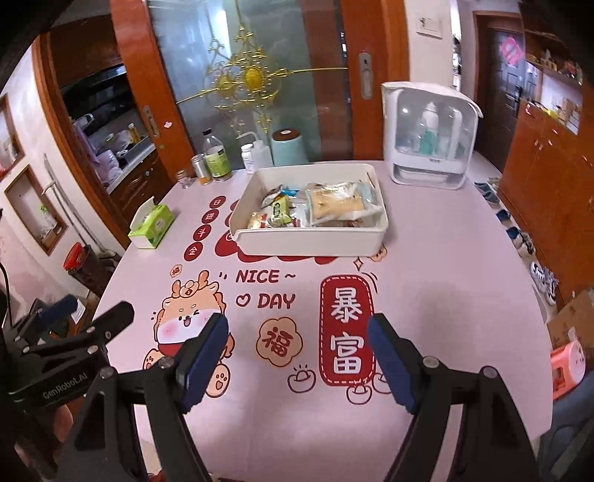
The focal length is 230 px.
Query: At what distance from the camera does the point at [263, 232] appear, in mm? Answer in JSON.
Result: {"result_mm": 420}
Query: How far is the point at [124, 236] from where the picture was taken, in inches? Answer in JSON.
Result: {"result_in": 45.9}
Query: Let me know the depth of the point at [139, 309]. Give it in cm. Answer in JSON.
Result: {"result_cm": 44.0}
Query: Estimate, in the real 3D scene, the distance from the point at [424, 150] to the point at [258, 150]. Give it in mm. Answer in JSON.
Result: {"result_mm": 483}
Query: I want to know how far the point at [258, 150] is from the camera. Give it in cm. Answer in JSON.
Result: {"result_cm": 63.4}
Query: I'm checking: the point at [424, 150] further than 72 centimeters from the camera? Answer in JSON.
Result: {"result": false}
